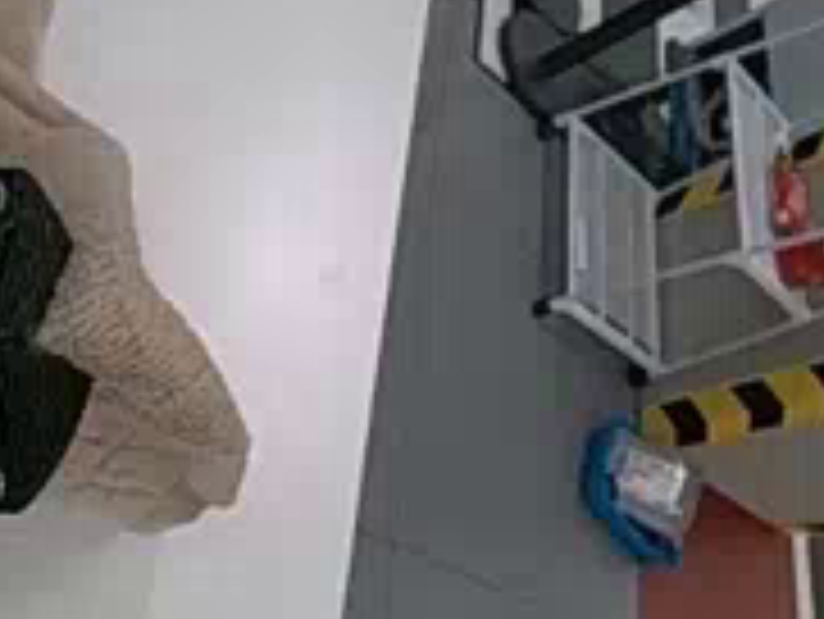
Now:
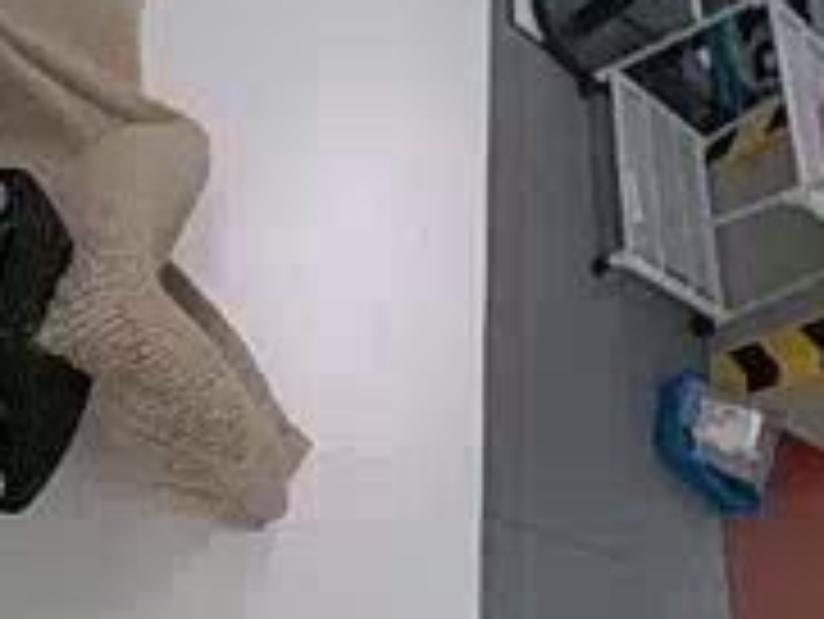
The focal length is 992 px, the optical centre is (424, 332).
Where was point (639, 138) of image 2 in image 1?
[592, 186]
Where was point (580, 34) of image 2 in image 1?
[543, 77]
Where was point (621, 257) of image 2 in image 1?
[562, 302]
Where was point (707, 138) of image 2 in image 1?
[659, 192]
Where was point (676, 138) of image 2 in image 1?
[628, 189]
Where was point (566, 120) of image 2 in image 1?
[521, 161]
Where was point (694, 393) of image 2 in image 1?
[622, 443]
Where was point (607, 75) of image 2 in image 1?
[566, 120]
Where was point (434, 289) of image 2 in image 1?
[327, 336]
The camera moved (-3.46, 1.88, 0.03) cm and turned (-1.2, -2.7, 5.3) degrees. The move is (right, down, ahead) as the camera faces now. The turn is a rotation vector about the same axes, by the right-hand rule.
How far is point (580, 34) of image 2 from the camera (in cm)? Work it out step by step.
Match in image 1: (543, 77)
Lens distortion: small
With the camera's turn undone = (543, 77) rotated by (1.2, 2.7, -5.3) degrees = (566, 41)
Parallax in x = 566 - 580 = -14 px
Pixels from centre = 566 - 424 = 142 px
Depth = (focal length * move right - pixels from centre * move ahead) / parallax = (992 * (-3.46) - 142 * 0.03) / (-14) = (-3432.32 - 4.26) / (-14) = -3436.58 / (-14) = 245.5 cm
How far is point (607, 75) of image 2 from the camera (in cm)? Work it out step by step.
Match in image 1: (566, 120)
Lens distortion: small
With the camera's turn undone = (566, 120) rotated by (1.2, 2.7, -5.3) degrees = (593, 82)
Parallax in x = 593 - 607 = -14 px
Pixels from centre = 593 - 424 = 169 px
Depth = (focal length * move right - pixels from centre * move ahead) / parallax = (992 * (-3.46) - 169 * 0.03) / (-14) = (-3432.32 - 5.07) / (-14) = -3437.39 / (-14) = 245.5 cm
